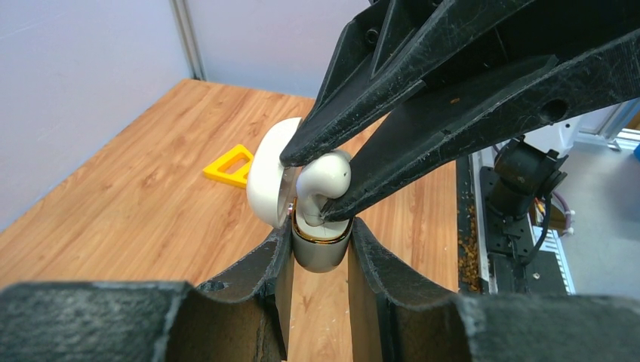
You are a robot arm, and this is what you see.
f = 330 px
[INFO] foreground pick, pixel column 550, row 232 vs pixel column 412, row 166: Pixel column 412, row 166
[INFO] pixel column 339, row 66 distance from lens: 127mm
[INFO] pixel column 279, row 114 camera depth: 762mm
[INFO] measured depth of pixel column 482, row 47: 118mm
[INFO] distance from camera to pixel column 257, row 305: 62mm
